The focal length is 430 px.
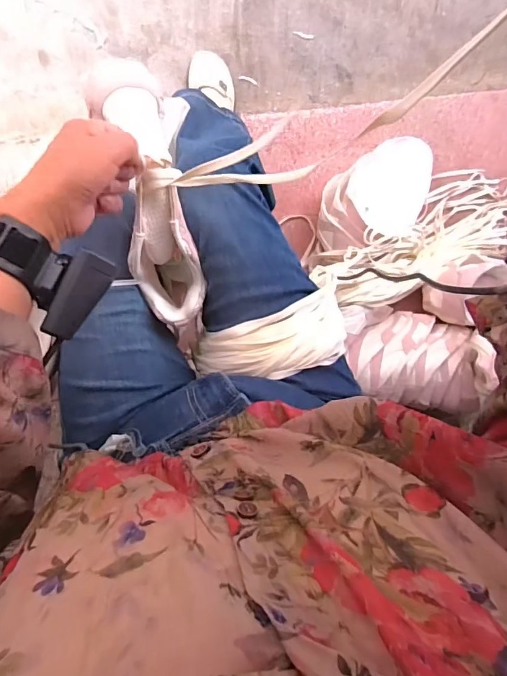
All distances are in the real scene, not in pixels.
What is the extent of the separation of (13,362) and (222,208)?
0.255m

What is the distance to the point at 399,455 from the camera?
284 millimetres

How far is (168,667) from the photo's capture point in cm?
16.3

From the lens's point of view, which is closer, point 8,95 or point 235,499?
point 235,499

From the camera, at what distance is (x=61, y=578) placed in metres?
0.195

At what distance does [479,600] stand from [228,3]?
3.403 feet

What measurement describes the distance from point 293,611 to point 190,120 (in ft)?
1.856

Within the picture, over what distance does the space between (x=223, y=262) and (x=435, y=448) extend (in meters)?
0.291

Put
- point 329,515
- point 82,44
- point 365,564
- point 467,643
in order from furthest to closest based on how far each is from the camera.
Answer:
1. point 82,44
2. point 329,515
3. point 365,564
4. point 467,643

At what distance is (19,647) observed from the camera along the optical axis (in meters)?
0.168

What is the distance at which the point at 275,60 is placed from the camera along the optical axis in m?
0.880

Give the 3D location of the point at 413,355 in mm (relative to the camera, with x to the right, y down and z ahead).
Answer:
(320, 35, 851)

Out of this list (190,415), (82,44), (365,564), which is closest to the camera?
(365,564)

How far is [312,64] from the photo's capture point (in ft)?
2.918

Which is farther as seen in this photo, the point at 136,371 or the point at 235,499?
the point at 136,371

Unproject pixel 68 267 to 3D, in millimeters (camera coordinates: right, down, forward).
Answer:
(-136, -52, 328)

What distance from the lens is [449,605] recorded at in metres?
0.180

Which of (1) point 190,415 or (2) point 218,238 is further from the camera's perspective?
(2) point 218,238

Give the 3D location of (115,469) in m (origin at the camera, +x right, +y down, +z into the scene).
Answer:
(-0.086, 0.082, 0.276)

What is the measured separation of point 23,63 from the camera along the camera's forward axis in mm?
846

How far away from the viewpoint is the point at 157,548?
0.205 meters

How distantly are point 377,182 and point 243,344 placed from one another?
0.541 meters

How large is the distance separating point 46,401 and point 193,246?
212 millimetres
